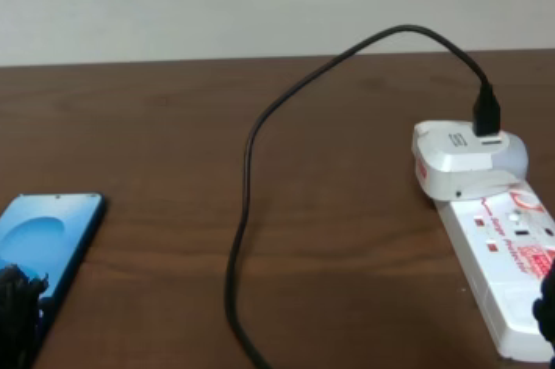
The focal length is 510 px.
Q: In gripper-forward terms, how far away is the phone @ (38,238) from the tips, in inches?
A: 8.3 inches
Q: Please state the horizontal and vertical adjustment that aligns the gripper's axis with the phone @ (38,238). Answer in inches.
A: 6.5 inches left, 5.7 inches down
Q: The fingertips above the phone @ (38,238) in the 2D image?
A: no
